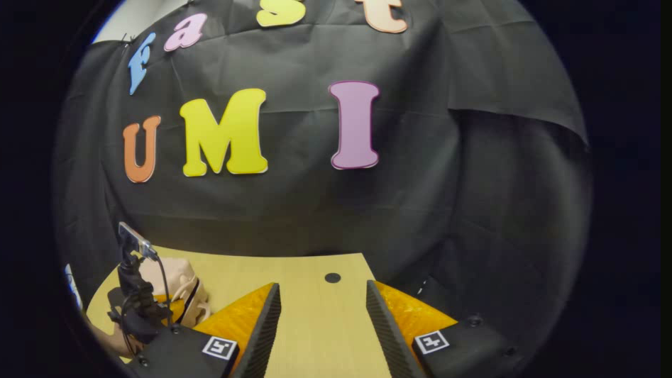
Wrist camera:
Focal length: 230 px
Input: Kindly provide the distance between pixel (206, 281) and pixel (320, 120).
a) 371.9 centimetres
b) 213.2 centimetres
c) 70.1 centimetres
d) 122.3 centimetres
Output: c
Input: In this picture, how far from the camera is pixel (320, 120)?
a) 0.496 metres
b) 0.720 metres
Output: b
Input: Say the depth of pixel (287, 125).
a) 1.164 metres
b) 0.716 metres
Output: b
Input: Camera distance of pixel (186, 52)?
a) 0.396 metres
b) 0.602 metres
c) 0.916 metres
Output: b
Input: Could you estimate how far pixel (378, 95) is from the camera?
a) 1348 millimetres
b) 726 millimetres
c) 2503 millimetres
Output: b
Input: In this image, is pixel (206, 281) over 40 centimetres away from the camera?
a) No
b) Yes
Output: b
